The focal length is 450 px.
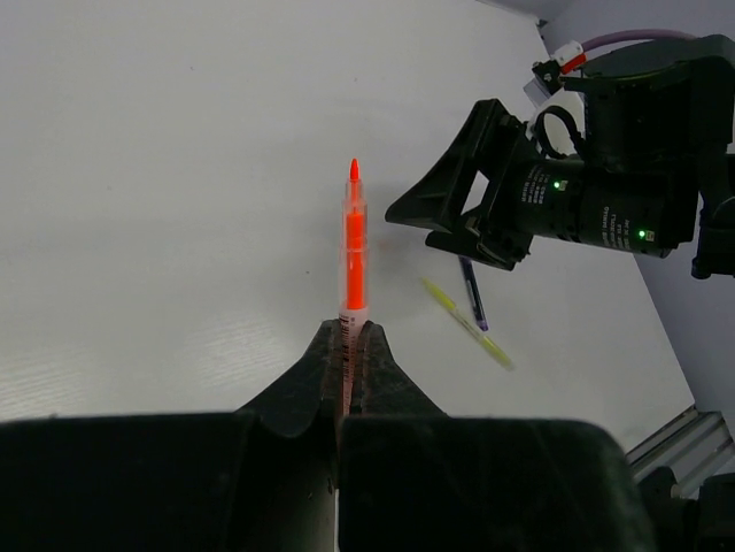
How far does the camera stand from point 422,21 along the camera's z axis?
61.8cm

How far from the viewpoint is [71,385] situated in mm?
282

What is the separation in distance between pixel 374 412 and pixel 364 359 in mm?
30

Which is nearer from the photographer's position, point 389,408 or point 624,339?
point 389,408

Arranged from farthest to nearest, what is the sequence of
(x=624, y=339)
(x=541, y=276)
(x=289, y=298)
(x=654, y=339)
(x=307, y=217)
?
(x=654, y=339)
(x=624, y=339)
(x=541, y=276)
(x=307, y=217)
(x=289, y=298)

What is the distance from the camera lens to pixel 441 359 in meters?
0.445

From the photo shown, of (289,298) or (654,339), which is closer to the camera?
(289,298)

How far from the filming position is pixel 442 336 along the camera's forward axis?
17.93 inches

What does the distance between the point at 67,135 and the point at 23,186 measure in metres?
0.052

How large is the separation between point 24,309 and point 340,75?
0.379m

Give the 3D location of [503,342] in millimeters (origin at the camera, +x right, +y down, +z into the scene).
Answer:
(148, 66, 500)

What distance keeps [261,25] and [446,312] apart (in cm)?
35.4

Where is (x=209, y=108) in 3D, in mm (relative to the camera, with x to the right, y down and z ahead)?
(-144, -155, 398)

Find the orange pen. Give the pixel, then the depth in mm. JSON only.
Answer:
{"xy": [354, 247], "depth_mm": 140}

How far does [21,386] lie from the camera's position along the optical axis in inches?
10.58

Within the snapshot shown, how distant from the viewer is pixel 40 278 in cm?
29.1

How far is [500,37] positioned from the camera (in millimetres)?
721

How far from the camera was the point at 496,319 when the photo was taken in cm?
50.6
